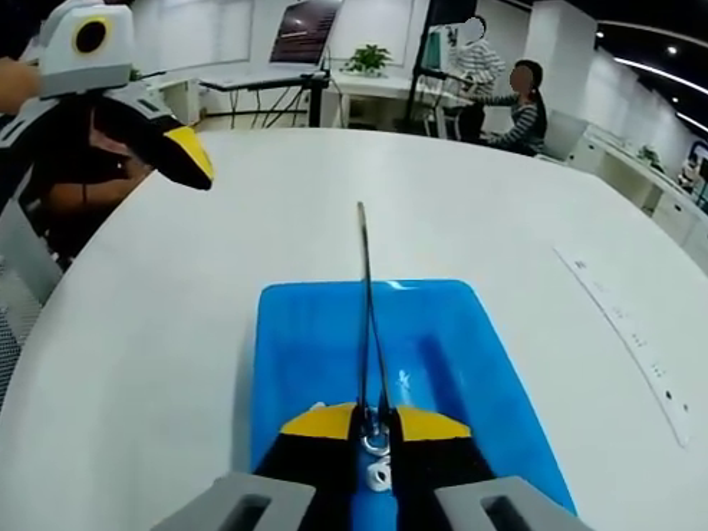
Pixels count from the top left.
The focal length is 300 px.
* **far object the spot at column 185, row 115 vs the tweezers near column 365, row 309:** the spot at column 185, row 115
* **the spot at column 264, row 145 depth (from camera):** 51.8 cm
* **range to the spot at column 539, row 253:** 31.3 cm
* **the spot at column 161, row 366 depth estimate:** 16.6 cm
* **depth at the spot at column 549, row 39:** 243.0 cm
